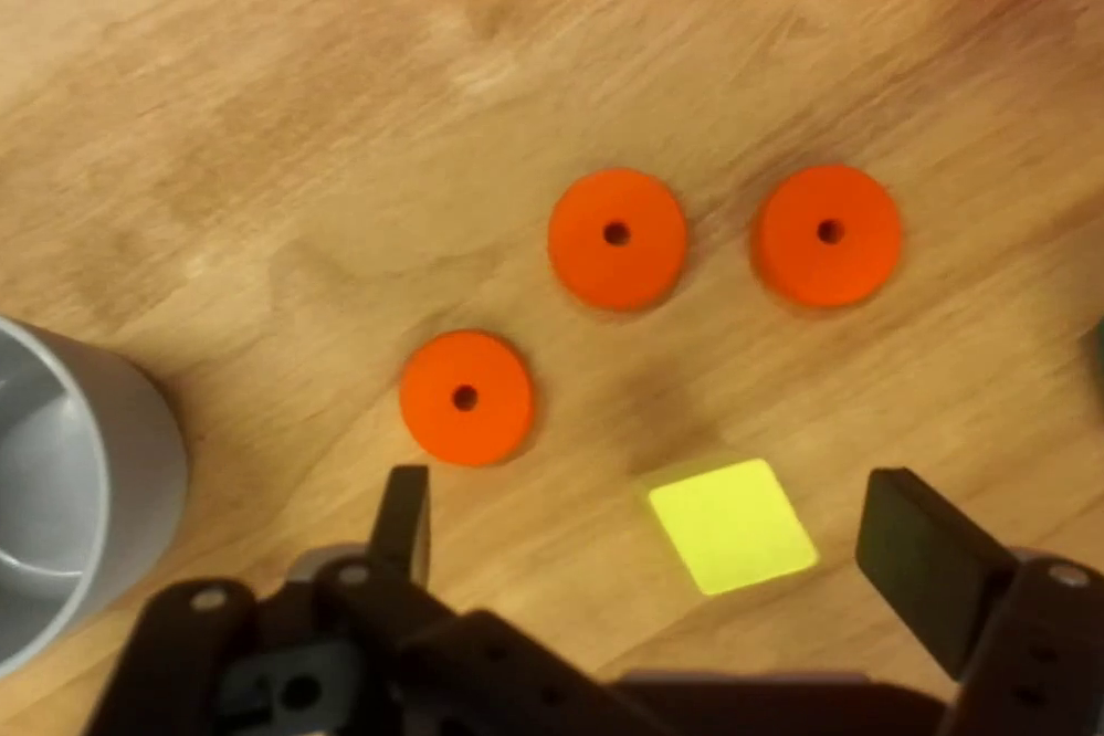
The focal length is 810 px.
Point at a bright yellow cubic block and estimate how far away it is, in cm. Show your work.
Position in the image: (727, 517)
Opposite edges: (674, 544), (793, 509)
Span in the image = √((793 - 674)² + (544 - 509)²) = 124 px
Real span ≈ 2.9 cm
Distance from the camera = focal length × real span / span in the image = 810 × 2.9 / 124 = 18.9 cm
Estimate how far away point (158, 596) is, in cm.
10.9
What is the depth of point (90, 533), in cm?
23.3
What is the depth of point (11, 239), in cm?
23.6
